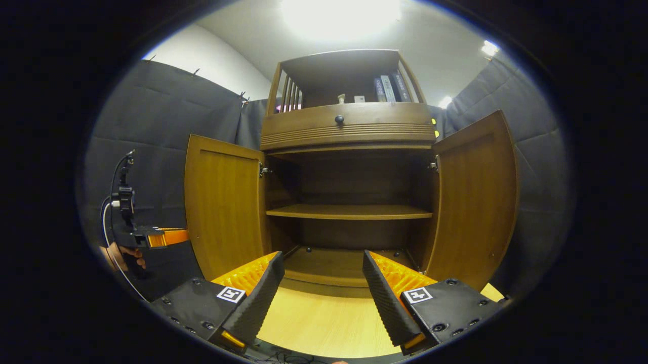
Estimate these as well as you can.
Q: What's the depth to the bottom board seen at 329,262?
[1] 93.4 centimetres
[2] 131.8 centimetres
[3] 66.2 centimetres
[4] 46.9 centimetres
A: 3
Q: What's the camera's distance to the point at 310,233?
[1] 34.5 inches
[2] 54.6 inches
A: 1
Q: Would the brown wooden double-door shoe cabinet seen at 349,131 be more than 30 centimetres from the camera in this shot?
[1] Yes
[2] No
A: 1
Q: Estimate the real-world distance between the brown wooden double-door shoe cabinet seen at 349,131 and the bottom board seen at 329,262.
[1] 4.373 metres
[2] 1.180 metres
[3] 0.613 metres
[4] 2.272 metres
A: 3
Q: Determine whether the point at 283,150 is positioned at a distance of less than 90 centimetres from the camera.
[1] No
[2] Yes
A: 2
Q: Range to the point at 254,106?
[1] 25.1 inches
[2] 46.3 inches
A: 2
